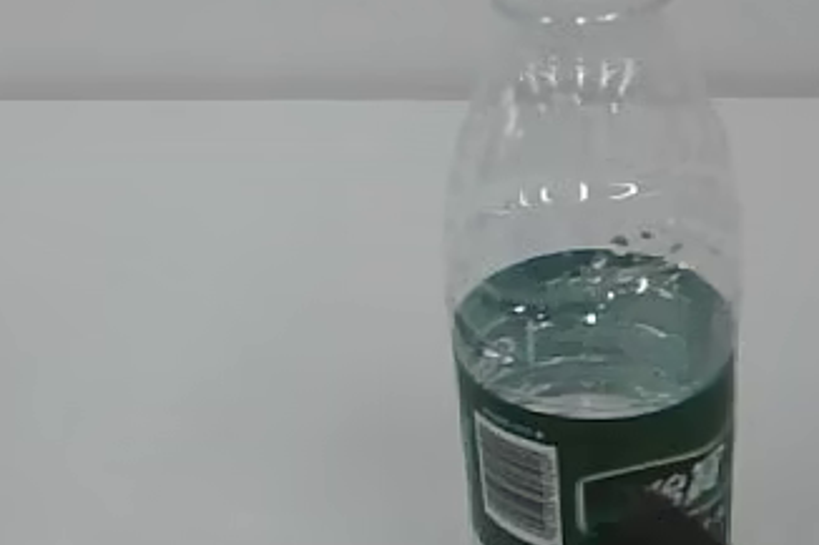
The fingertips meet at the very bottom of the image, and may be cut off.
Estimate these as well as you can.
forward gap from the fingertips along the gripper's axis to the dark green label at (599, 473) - 115 millimeters.
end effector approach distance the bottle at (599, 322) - 117 millimeters.
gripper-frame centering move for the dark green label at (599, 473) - 74 millimeters right / 70 millimeters down.
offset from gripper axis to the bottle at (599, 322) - 71 millimeters right / 36 millimeters down.
